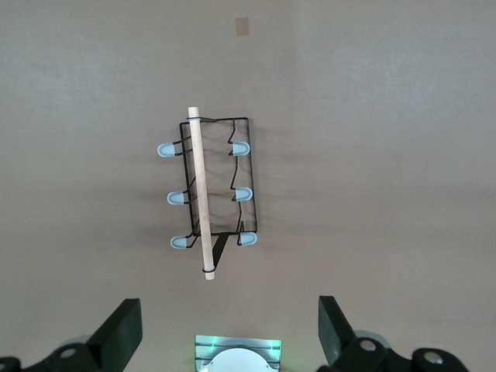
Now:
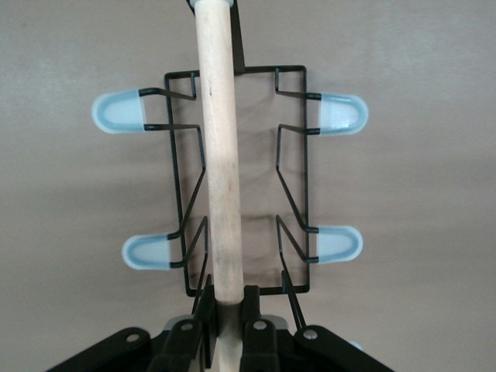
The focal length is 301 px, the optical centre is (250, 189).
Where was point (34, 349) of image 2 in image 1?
[106, 258]
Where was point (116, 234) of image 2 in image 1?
[157, 197]
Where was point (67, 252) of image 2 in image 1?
[130, 205]
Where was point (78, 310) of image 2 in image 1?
[132, 238]
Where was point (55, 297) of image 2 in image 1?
[120, 230]
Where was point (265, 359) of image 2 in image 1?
on the gripper
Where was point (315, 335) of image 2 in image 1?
on the gripper
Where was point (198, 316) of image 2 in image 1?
on the gripper
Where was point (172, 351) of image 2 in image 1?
on the gripper
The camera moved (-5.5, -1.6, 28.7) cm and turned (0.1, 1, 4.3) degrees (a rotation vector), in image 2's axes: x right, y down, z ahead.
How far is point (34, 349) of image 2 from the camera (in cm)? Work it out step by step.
In image 1: (106, 258)
Lens distortion: small
With the camera's turn undone = (106, 258) rotated by (-0.1, -1, -4.3) degrees = (105, 270)
Parallax in y = 270 - 349 = -79 px
Pixels from centre = 270 - 189 = 81 px
Depth = (focal length * move down - pixels from centre * move ahead) / parallax = (301 * (-1.6) - 81 * 28.7) / (-79) = (-481.6 - 2324.7) / (-79) = -2806.3 / (-79) = 35.5 cm
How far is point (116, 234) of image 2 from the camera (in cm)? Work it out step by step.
In image 1: (157, 197)
Lens distortion: small
With the camera's turn undone = (157, 197) rotated by (-0.1, -1, -4.3) degrees = (152, 205)
Parallax in x = 152 - 116 = 36 px
Pixels from centre = 152 - 250 = -98 px
Depth = (focal length * move right - pixels from centre * move ahead) / parallax = (301 * (-5.5) - (-98) * 28.7) / 36 = (-1655.5 - (-2812.6)) / 36 = 1157.1 / 36 = 32.1 cm
